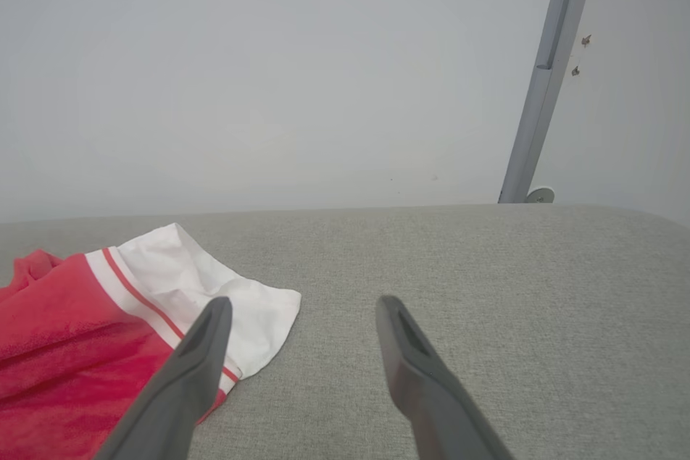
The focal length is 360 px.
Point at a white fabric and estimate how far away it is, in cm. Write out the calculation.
Position in the image: (178, 277)
Edges: (143, 235), (281, 345)
Size in pixels = sqrt((281 - 143)^2 + (345 - 235)^2) = 176 px
True size: about 12.5 cm
Depth = focal length * true size / size in pixels = 360 * 12.5 / 176 = 25.6 cm
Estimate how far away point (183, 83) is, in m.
0.507
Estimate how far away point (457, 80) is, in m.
0.475
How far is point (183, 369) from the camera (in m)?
0.080
